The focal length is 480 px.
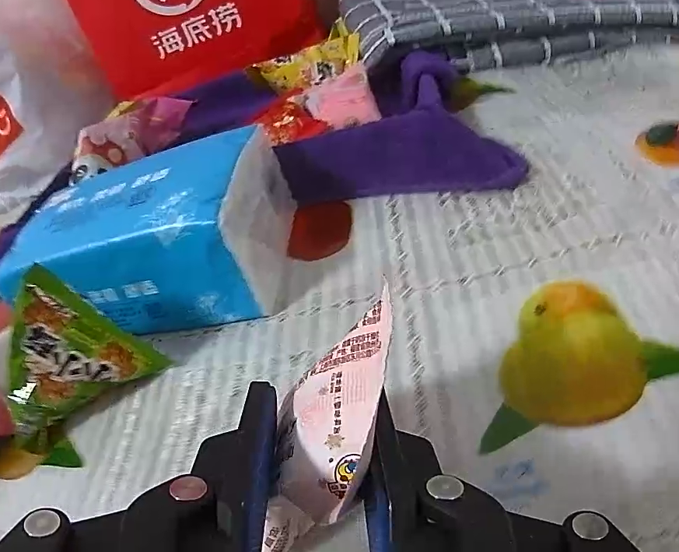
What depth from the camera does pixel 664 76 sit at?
0.274 metres

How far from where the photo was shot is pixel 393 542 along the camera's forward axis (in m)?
0.067

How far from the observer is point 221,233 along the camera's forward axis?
0.182 metres

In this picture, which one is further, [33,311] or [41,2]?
[41,2]

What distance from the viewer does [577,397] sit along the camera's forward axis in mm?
137

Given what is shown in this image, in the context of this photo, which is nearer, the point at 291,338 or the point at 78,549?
the point at 78,549

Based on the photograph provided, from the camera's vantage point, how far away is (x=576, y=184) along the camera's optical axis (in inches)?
8.45

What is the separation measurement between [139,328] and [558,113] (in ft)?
0.904

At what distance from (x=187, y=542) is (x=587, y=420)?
11.9 cm

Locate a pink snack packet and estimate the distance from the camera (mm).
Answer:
(345, 367), 102 mm

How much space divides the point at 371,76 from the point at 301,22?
12.5cm

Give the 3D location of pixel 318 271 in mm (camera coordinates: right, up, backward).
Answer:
(-10, 2, -225)

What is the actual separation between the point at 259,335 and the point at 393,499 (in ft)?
0.446

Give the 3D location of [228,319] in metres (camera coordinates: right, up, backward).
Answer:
(-0.050, -0.020, -0.212)

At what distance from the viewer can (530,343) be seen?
0.159 meters

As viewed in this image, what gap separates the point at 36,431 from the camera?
18.5 centimetres

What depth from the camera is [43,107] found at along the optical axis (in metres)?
0.419

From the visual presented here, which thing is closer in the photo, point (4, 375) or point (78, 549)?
point (78, 549)
